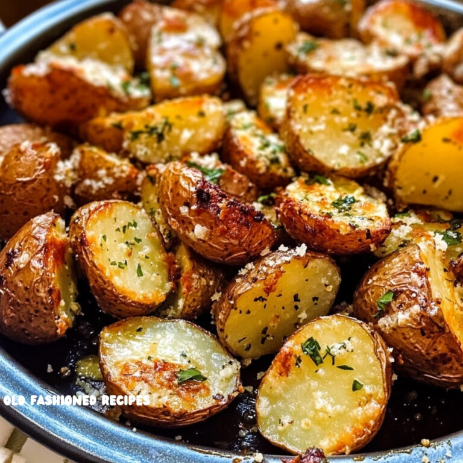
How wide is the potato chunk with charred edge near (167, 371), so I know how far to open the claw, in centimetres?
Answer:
Around 3.2 centimeters, I'd say.
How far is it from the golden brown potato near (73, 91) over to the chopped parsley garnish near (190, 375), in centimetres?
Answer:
Just about 12.9 centimeters.
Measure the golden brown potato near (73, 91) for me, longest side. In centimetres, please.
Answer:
5.4 centimeters.
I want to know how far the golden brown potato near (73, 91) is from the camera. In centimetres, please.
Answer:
The camera is 33.6 centimeters from the golden brown potato near (73, 91).
